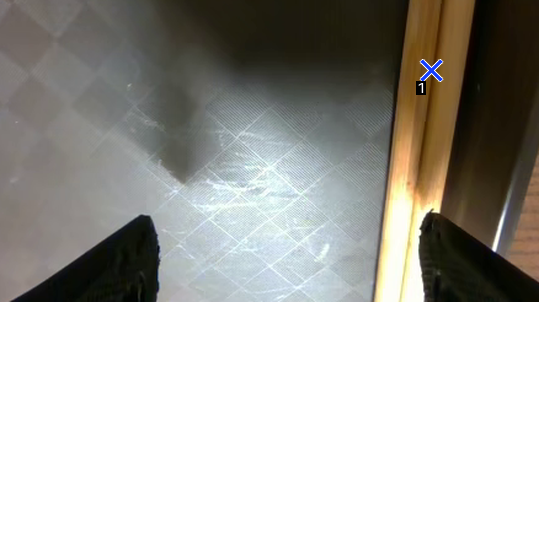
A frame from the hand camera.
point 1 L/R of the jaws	right
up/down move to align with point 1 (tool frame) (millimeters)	39 up
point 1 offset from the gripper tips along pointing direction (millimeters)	20
